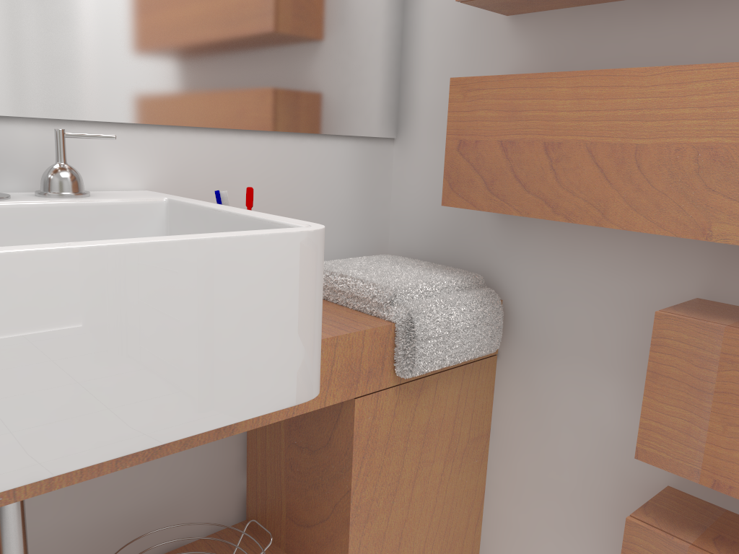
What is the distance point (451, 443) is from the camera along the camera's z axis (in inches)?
53.3

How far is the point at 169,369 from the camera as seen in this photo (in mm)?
664

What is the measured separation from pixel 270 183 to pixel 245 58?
0.25m

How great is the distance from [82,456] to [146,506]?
0.76 meters

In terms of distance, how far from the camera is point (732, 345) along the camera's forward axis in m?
0.90

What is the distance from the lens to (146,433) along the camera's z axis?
659 millimetres

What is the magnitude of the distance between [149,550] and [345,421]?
1.50 feet

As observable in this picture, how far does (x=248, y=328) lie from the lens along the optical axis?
721mm

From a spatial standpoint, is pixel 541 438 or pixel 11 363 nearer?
pixel 11 363

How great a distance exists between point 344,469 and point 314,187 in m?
0.62

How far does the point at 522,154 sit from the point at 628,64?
0.25 meters

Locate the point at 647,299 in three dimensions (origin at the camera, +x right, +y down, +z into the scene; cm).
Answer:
(50, 4, 115)

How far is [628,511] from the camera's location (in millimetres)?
1221

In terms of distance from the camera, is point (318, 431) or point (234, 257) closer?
point (234, 257)

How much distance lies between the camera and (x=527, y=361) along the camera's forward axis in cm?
135

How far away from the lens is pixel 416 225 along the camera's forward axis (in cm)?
155

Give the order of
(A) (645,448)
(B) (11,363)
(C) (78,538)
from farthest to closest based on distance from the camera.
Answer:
(C) (78,538), (A) (645,448), (B) (11,363)

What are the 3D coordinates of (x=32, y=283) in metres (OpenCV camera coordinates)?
(-0.29, 0.01, 0.56)

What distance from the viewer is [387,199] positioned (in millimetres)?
1597

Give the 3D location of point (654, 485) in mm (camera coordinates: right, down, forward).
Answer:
(525, 383, 1178)

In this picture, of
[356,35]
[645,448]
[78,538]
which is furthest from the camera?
[356,35]

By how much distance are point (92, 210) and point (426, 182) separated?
781mm

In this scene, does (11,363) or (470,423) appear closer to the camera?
(11,363)
